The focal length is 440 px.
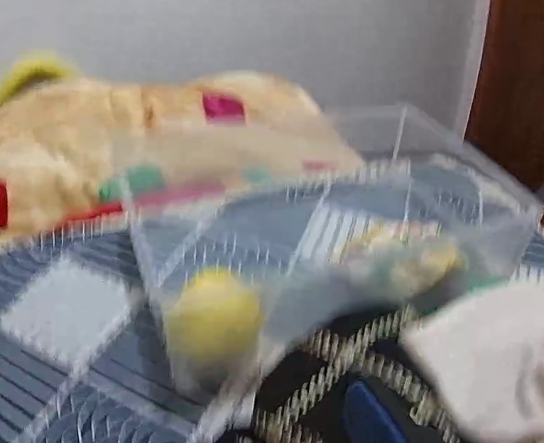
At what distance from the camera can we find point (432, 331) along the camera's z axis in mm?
190

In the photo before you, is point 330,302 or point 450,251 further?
point 450,251

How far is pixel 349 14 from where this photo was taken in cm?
173.3

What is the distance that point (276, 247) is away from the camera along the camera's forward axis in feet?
1.026

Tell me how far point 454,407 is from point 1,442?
21.7cm

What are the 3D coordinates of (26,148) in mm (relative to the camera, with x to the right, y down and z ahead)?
(-386, -125, 615)

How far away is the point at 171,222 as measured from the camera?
326mm

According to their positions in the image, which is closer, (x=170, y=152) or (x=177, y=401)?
(x=177, y=401)

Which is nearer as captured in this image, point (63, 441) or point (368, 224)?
point (63, 441)

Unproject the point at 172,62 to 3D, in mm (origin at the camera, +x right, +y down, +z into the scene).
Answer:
(-340, -592, 1509)

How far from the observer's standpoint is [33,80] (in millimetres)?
1270

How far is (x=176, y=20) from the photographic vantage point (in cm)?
143.2

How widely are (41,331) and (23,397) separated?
0.048 m

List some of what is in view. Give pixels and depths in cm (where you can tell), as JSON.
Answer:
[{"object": "yellow ball", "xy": [216, 312], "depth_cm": 18.5}, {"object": "blue patterned cloth", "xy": [55, 296], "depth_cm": 25.2}, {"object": "white cloth pouch", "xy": [517, 375], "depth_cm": 15.8}, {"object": "clear plastic box", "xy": [403, 168]}]

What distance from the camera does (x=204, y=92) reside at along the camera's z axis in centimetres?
82.2

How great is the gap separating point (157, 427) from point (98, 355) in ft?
0.186

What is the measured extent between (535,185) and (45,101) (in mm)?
2136

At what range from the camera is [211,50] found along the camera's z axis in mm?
1554
